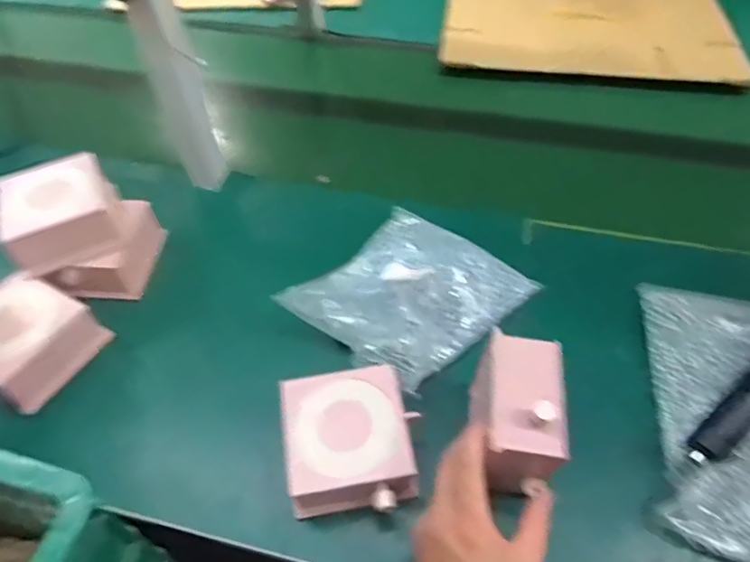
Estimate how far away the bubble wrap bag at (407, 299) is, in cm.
57.5
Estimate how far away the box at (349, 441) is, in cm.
47.4
